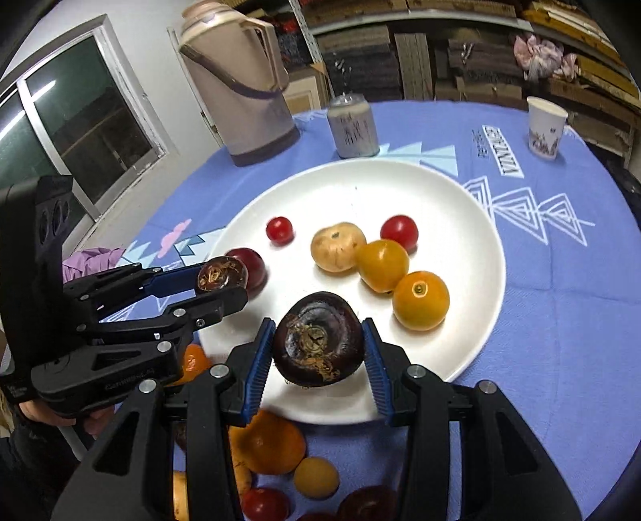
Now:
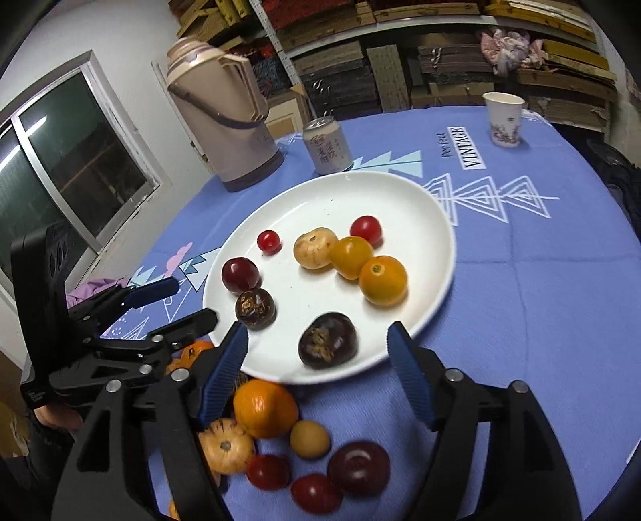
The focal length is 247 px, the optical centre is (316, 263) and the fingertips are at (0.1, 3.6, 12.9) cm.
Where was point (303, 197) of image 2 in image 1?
[323, 181]
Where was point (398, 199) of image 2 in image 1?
[436, 200]
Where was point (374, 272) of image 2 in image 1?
[416, 293]
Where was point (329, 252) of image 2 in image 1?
[354, 254]
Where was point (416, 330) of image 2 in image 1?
[459, 370]
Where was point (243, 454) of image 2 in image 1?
[239, 484]
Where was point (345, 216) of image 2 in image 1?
[374, 211]
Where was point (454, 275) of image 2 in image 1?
[501, 306]
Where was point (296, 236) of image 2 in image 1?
[314, 229]
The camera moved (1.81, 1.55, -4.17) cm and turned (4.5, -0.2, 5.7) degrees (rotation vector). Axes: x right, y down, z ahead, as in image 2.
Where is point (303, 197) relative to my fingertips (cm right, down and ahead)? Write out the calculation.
In image 1: (323, 181)
Lens distortion: small
Corrected for the turn = (323, 181) rotated by (-4.5, 0.2, -5.7) degrees = (317, 202)
Disparity in x = 317 - 303 = 14 px
Pixels from centre = 317 - 316 = 1 px
Depth = (focal length * move right - pixels from centre * move ahead) / disparity = (247 * 1.81 - 1 * (-4.17)) / 14 = (447.07 - (-4.17)) / 14 = 451.24 / 14 = 32.2 cm
Right of the camera: about -1.7 cm
Down from the camera: about -8.9 cm
Offset = (right, down, depth) - fingertips = (-1.7, -8.9, 32.2) - (0.1, 3.6, 12.9) = (-1.8, -12.5, 19.3) cm
Would the fingertips close on that exact spot? no
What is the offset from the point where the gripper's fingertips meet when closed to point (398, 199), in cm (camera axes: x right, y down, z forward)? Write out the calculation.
In image 1: (436, 200)
Lens distortion: too large to triangulate
Estimated depth: about 25.5 cm
Right of the camera: about 9.0 cm
Down from the camera: about -7.1 cm
Offset = (right, down, depth) - fingertips = (9.0, -7.1, 25.5) - (0.1, 3.6, 12.9) = (8.9, -10.7, 12.6) cm
Would the fingertips close on that exact spot? no
